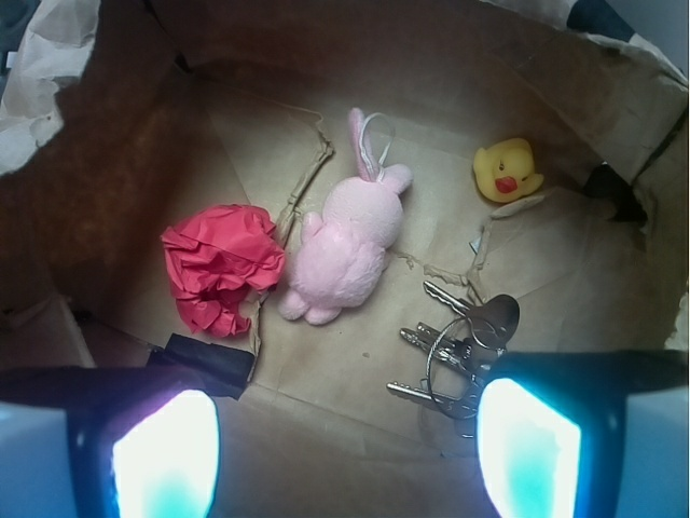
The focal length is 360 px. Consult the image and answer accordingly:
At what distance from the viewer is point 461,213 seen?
7.56 inches

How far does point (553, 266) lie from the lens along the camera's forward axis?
18.2cm

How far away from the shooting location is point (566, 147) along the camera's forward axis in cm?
17.8

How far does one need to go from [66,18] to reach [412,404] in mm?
209

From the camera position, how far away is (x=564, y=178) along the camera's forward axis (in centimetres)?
18.4

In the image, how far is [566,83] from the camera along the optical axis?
0.421 feet

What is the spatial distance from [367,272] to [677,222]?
113 mm

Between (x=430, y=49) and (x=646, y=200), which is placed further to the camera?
(x=430, y=49)

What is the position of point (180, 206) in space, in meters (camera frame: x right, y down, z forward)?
(-0.083, -0.033, 0.199)

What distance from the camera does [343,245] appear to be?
0.15 metres

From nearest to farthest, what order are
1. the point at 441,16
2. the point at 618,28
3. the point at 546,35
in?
the point at 618,28 < the point at 546,35 < the point at 441,16

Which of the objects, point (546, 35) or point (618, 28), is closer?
point (618, 28)

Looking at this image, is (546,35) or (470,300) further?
(470,300)

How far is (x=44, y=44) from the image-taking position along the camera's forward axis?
94mm

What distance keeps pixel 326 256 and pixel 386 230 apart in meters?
0.03

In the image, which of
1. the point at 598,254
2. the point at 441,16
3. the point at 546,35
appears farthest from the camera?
the point at 598,254

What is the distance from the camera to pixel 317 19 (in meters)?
0.16

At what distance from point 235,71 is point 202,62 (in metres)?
0.02

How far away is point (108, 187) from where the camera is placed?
0.19 m

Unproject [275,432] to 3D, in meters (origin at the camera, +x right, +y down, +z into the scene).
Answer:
(-0.028, 0.088, 0.185)

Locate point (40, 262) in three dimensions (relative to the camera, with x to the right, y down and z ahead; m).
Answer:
(-0.112, -0.001, 0.131)

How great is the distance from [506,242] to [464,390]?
0.08 meters

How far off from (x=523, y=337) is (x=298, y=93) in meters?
0.18
